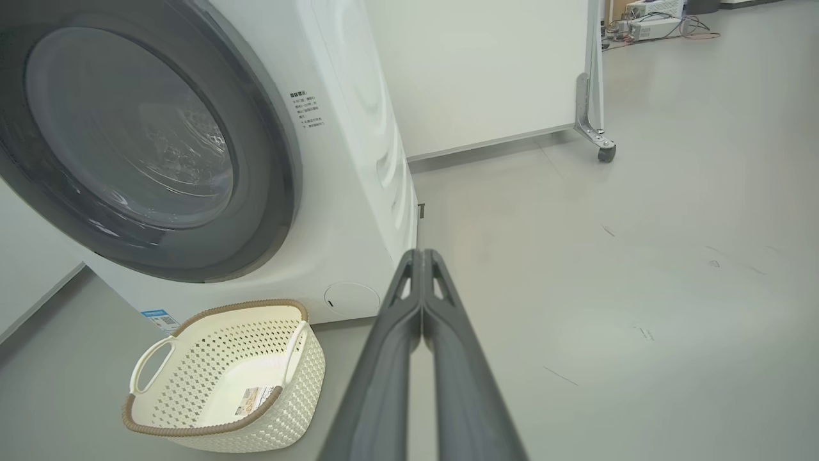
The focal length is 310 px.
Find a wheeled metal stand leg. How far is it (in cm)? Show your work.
Location: (592, 135)
Opposite edges: (576, 88), (604, 161)
Span in pixels = √((604 - 576)² + (161 - 88)²) = 78 px
True span ≈ 25.1 cm
Depth = focal length × true span / span in pixels = 310 × 25.1 / 78 = 99.8 cm
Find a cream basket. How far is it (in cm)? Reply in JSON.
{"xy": [246, 353], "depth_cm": 66.4}
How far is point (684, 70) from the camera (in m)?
1.395
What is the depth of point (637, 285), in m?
0.602
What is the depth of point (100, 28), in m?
0.333
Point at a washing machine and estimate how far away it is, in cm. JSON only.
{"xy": [214, 149], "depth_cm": 47.4}
